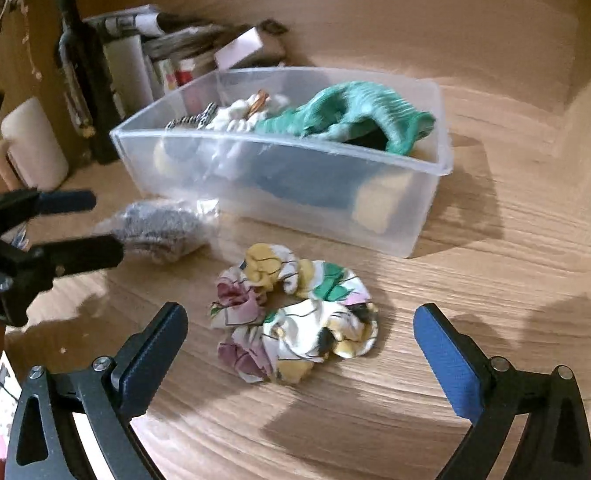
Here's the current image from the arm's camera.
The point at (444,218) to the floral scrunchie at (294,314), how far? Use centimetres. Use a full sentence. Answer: The straight-line distance between the point at (444,218) and the floral scrunchie at (294,314) is 13.9 centimetres.
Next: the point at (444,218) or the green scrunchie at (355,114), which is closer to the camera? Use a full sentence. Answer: Of the point at (444,218) and the green scrunchie at (355,114), nearest the camera position is the green scrunchie at (355,114).
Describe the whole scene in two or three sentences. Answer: A patterned fabric scrunchie lies on a light wooden surface between the blue-padded fingers of a gripper. Behind it are a clear plastic tub holding fabric items and a small clear bag with something grey inside. A dark bottle, a pale mug and a pile of assorted items stand further back on the left.
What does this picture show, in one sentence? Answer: It shows a gripper reaching toward a floral fabric hair tie on a wooden surface, with an open plastic container of fabric items behind it.
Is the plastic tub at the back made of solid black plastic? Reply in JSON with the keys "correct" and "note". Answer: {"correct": false, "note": "The tub is clear, see-through plastic, not solid black."}
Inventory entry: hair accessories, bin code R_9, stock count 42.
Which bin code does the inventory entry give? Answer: The bin code is R_9.
